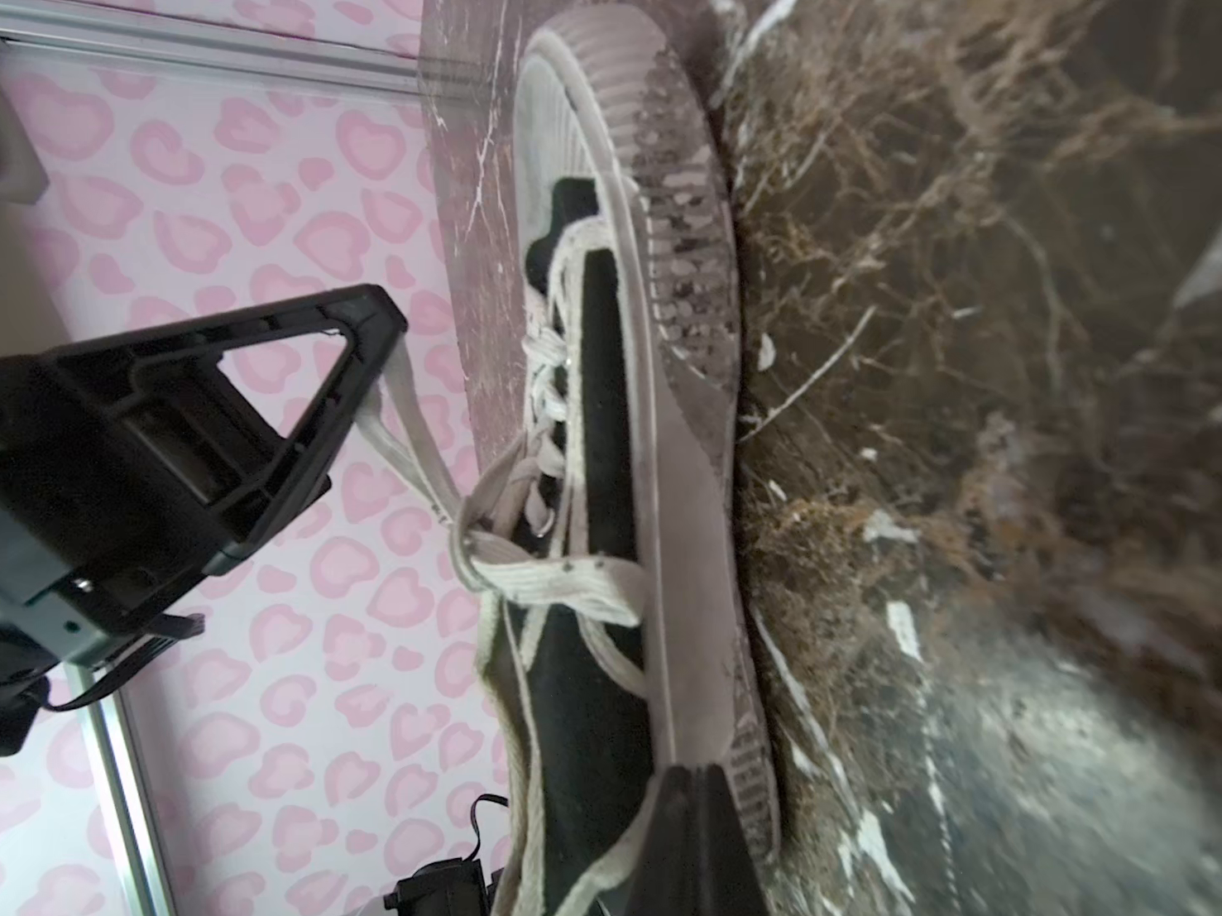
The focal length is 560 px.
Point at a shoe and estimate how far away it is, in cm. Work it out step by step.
Position in the image: (588, 545)
Opposite edges: (525, 53), (592, 902)
Span in the image = sqrt((592 - 525)**2 + (902 - 53)**2) = 852 px
Real span ~ 20.3 cm
Distance = focal length * real span / span in the image = 560 * 20.3 / 852 = 13.3 cm
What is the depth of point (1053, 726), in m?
0.090
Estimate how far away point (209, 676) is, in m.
0.630
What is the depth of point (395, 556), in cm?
71.0
